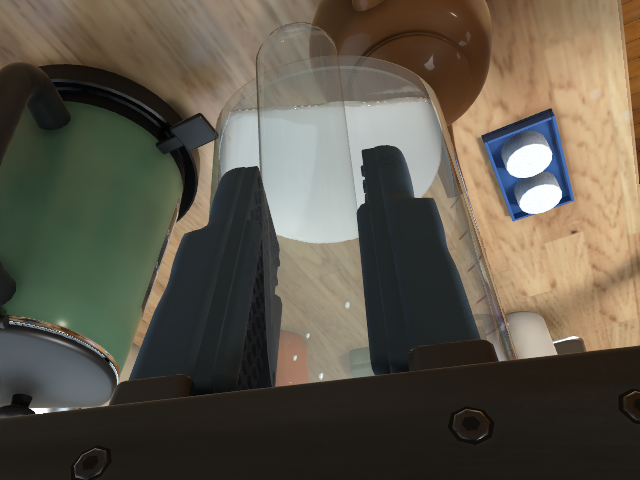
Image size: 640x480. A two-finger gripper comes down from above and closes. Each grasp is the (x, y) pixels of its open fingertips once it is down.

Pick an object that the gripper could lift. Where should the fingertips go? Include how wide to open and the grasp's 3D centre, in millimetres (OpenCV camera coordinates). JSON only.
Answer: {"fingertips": [[486, 186], [576, 153]], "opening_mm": 83, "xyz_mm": [197, -65, 519]}

